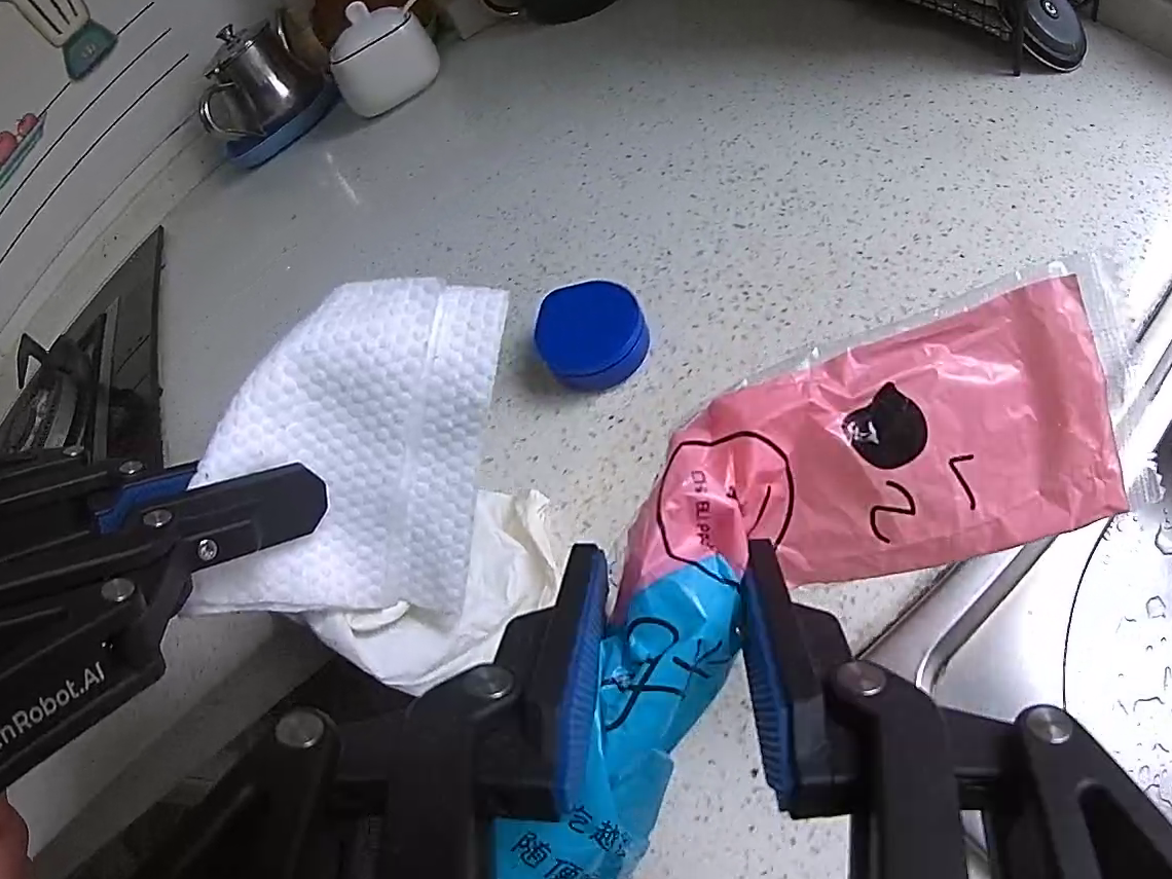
Carrying the pink-and-blue plastic bag at 924,439 to the blue cap at 592,333 means a horizontal move to the left in the frame.
depth from camera, the blue cap at 592,333 vs the pink-and-blue plastic bag at 924,439: farther
